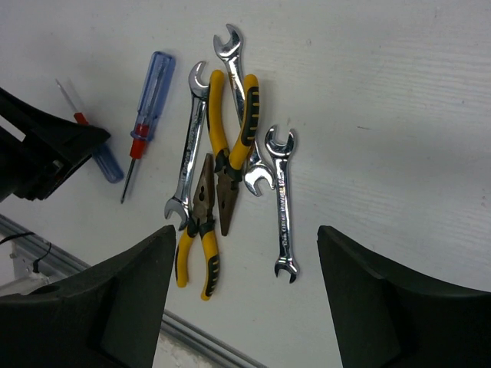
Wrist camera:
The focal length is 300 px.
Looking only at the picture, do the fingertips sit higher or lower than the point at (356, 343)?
higher
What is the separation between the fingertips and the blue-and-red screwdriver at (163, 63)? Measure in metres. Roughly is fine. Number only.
0.23
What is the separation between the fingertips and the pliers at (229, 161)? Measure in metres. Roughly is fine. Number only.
0.15
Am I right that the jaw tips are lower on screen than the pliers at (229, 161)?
yes
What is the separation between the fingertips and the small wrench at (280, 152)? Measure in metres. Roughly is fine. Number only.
0.14
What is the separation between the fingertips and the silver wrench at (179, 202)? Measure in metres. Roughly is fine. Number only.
0.20
